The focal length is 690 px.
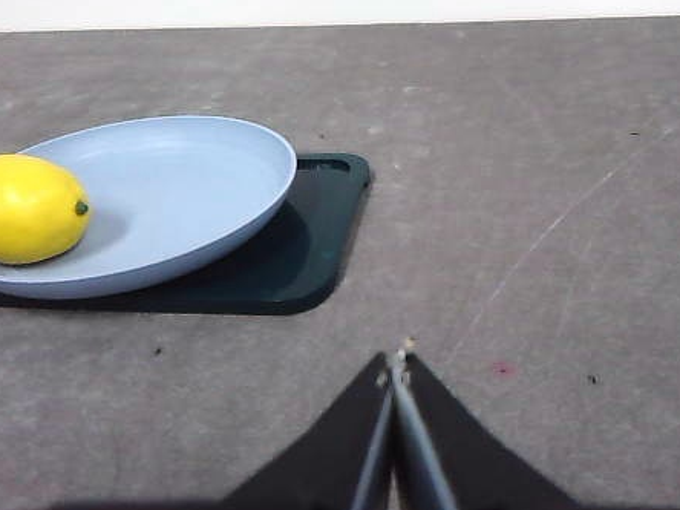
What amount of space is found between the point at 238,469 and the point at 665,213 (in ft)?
0.897

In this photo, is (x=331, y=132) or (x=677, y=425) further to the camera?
(x=331, y=132)

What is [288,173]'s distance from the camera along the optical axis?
15.60 inches

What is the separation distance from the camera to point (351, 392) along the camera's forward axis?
0.362 feet

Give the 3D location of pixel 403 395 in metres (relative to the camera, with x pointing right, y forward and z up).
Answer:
(0.010, 0.109, -0.022)

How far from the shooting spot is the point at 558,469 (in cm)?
25.3

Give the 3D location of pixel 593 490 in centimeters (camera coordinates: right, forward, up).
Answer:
(9.1, 24.4, -8.4)

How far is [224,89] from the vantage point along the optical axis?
61.9 centimetres

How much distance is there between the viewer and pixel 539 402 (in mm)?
280

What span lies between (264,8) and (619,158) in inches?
18.22

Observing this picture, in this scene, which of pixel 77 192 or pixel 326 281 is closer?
pixel 326 281

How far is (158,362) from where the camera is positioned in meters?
0.327

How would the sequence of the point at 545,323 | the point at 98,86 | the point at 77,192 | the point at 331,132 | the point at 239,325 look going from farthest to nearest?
the point at 98,86
the point at 331,132
the point at 77,192
the point at 239,325
the point at 545,323

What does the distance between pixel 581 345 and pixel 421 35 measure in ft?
1.563

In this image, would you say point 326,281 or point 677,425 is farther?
point 326,281

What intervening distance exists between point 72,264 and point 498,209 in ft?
0.789

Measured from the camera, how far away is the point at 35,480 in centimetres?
27.9

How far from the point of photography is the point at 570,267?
0.353 m

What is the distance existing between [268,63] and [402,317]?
1.347 feet

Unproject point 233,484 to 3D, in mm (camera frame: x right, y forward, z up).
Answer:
(-39, 265, -86)

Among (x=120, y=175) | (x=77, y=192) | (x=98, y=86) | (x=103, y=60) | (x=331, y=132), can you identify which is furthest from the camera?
(x=103, y=60)

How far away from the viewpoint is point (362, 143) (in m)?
0.502

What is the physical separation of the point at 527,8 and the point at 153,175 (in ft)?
1.480
